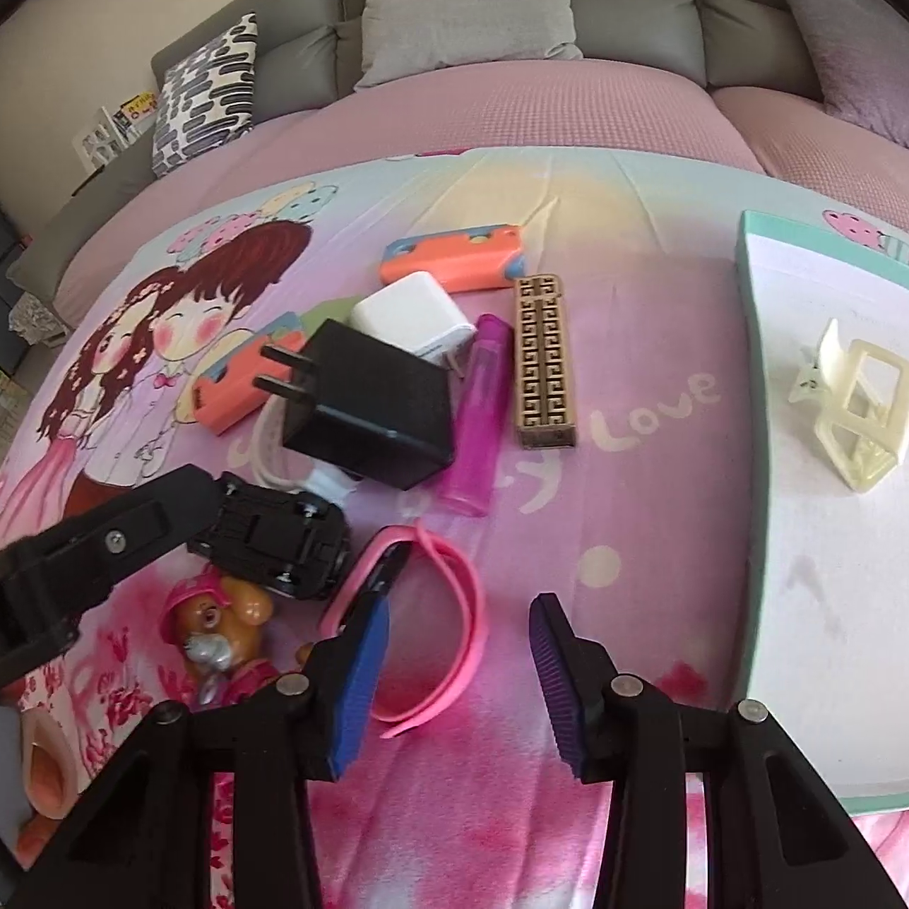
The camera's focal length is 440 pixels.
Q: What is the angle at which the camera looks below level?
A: Approximately 59°.
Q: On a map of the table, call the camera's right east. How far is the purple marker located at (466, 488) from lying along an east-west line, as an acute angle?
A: Approximately 77°.
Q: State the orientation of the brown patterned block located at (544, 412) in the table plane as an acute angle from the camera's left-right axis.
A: Approximately 86°.
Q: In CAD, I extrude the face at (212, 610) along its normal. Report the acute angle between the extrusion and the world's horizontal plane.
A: Approximately 56°.
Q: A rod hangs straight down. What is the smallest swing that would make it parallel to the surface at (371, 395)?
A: Approximately 37°.
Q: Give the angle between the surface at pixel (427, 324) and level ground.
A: Approximately 6°.
